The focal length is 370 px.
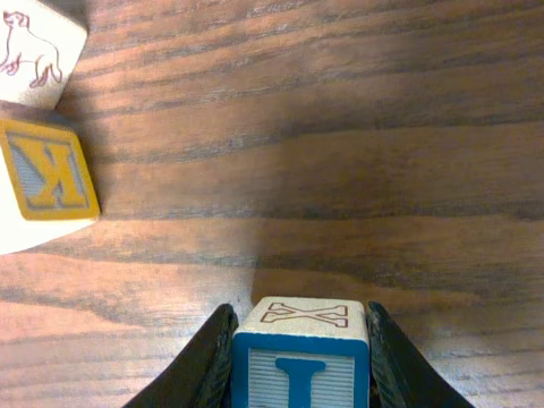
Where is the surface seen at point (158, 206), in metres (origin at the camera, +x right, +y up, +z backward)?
(-0.035, -0.001, -0.118)

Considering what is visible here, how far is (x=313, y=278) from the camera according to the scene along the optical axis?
0.11 meters

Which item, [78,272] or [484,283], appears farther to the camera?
[78,272]

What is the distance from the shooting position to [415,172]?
99mm

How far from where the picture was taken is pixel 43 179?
0.343 ft

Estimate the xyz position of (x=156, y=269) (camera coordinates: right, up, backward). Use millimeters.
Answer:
(-36, -21, -119)

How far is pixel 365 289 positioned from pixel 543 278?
0.05 meters

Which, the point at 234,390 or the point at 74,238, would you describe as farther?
the point at 74,238

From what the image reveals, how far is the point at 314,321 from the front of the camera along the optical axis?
0.08 meters

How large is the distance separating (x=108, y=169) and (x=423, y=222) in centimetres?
9.8

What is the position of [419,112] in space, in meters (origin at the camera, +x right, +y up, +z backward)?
(0.041, 0.025, -0.098)

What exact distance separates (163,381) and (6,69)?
97 millimetres

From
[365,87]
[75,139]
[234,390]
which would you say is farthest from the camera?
[75,139]

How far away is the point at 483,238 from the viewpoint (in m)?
0.10

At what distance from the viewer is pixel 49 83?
0.12 meters

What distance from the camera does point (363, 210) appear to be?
10.3 cm

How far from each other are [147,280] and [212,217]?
3.0 cm

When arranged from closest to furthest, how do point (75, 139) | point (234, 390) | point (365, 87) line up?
point (234, 390), point (365, 87), point (75, 139)

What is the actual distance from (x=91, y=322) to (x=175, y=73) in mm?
86

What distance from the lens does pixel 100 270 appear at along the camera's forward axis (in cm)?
12.3

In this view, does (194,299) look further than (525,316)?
Yes

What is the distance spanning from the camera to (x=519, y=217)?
9.3 centimetres

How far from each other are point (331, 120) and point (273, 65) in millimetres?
24
